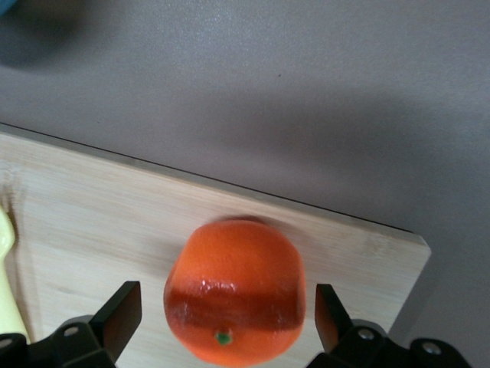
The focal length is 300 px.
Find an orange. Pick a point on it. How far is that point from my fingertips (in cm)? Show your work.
Where the fingertips would meet: at (228, 299), depth ≈ 16.4 cm
Orange: at (235, 295), depth ≈ 12.9 cm
Ahead = object depth - fingertip depth = 12.9 - 16.4 = -3.5 cm
Right of the fingertips ≈ 0.5 cm
Down from the fingertips ≈ -1.5 cm
Distance = sqrt(ahead^2 + right^2 + down^2) = sqrt((-3.5)^2 + 0.5^2 + (-1.5)^2) = 3.8 cm
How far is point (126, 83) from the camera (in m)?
0.17
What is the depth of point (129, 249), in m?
0.20
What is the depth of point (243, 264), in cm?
13.4
